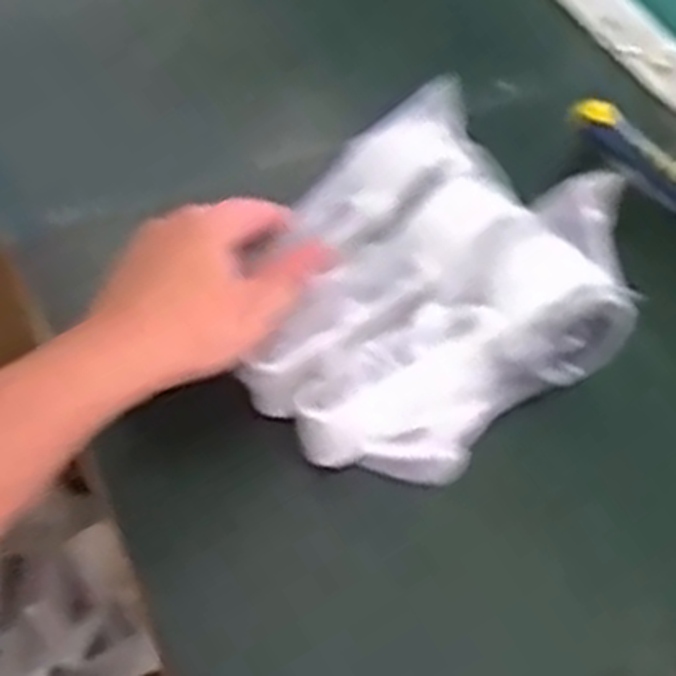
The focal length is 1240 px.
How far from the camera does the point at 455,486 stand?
70.6 centimetres

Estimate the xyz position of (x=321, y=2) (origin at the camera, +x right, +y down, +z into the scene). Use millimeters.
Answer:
(-17, -357, 1309)

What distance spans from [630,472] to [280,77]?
35.85 inches

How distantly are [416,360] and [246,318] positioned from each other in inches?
3.26

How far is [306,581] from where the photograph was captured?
71.4 centimetres

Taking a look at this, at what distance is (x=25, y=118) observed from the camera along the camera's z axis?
5.066ft

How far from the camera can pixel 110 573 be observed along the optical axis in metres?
1.02

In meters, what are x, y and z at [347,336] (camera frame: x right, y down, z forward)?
(0.005, -0.001, 0.596)

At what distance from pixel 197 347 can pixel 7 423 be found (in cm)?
9.1

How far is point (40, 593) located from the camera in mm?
998

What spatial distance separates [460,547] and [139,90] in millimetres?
928

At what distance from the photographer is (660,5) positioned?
1.64m

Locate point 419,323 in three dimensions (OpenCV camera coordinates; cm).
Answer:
(3.9, -0.7, 58.8)

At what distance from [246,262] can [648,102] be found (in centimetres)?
29.0

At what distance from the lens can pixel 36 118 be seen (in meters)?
1.54

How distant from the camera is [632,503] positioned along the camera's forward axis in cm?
69.8

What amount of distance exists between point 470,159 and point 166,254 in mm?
178

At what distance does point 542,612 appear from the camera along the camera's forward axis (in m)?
0.71
